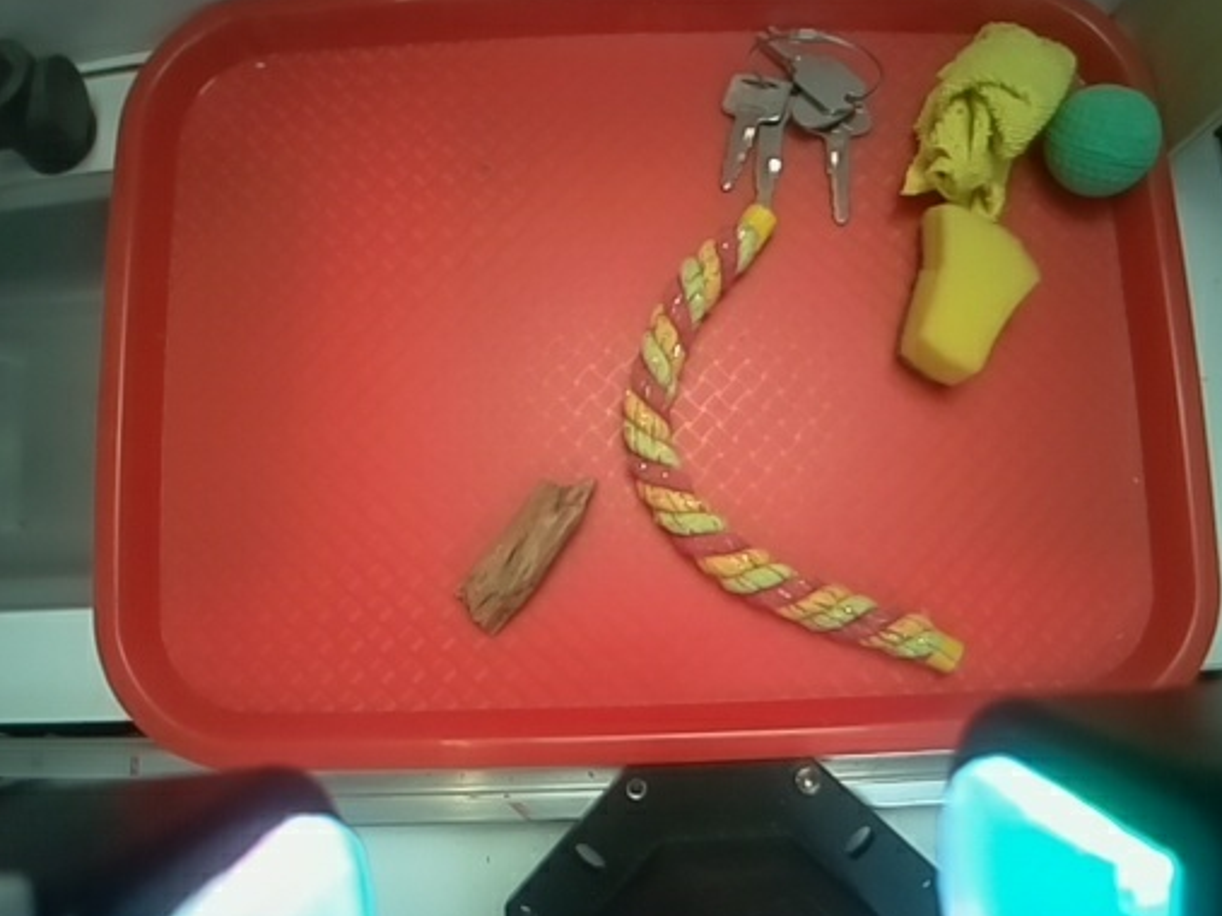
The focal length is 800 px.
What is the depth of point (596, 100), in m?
0.304
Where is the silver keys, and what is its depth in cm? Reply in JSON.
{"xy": [794, 114], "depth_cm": 29.6}
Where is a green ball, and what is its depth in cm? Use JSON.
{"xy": [1105, 141], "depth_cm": 27.0}
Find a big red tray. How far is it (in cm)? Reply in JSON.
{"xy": [367, 312], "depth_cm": 29.3}
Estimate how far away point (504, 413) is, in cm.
29.1
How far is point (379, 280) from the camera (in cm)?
29.4
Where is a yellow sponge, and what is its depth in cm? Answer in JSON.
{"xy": [962, 297], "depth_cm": 26.7}
